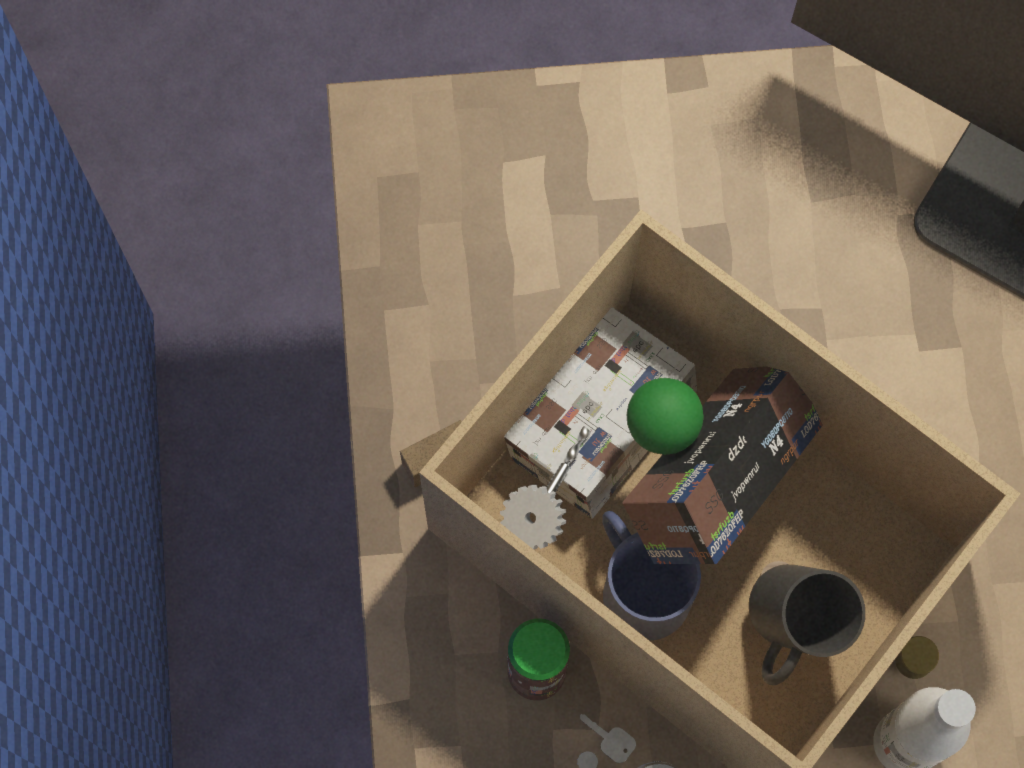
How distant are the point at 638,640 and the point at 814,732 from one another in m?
0.270

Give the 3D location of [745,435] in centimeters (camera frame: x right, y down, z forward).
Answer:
(20.2, 4.4, 191.5)

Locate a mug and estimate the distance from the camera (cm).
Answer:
(646,584), 203.6 cm

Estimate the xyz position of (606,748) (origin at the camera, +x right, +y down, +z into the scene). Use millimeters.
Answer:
(85, 328, 1998)

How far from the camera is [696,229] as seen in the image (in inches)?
84.23

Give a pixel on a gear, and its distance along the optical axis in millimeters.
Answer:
(544, 513), 1957 millimeters

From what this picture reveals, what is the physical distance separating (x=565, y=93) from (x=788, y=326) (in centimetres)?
42.0

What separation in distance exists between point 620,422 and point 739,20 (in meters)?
1.111

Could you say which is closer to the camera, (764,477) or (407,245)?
(764,477)

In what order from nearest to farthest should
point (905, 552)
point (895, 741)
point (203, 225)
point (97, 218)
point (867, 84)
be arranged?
point (895, 741) → point (905, 552) → point (867, 84) → point (97, 218) → point (203, 225)

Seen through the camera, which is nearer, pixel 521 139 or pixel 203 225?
pixel 521 139

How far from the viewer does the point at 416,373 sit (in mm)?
2098

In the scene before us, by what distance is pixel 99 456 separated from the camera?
2326 millimetres

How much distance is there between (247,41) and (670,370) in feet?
3.768

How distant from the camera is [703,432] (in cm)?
194.0

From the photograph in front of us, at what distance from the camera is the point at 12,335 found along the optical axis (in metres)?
1.913

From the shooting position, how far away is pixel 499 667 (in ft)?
6.633

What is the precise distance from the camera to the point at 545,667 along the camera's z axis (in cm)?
188.7

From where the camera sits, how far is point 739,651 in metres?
2.024
